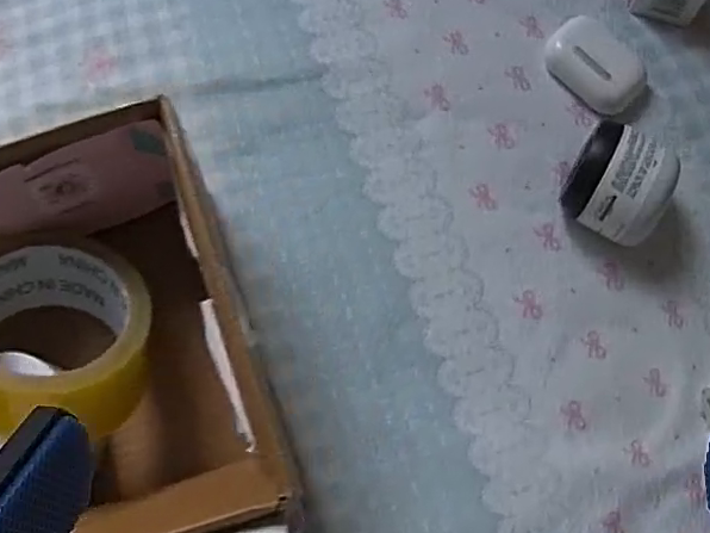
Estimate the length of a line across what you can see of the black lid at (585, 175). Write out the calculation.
True span ≈ 5.3 cm
Endpoints: (566, 215), (611, 121)
Span in pixels = √((611 - 566)² + (215 - 121)²) = 104 px
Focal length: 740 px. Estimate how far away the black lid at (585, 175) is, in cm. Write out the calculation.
Distance = focal length × true span / span in pixels = 740 × 5.3 / 104 = 37.7 cm
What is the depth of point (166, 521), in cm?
24.2
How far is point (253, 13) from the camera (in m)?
0.410
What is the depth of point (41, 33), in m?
0.396
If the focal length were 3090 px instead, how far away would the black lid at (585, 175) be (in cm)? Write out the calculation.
Distance = focal length × true span / span in pixels = 3090 × 5.3 / 104 = 157.5 cm
